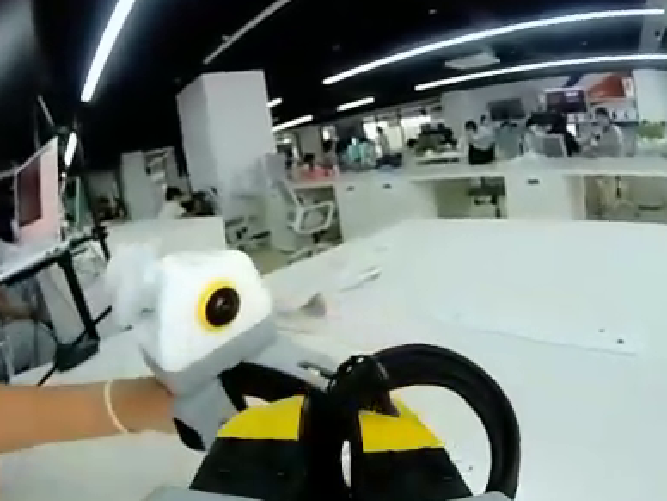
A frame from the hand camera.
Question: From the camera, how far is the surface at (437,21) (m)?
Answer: 3.84

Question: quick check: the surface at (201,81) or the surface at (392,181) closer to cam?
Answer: surface at (392,181)

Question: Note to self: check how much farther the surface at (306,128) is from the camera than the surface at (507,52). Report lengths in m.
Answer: 1.16

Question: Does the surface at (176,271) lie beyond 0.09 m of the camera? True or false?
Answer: true

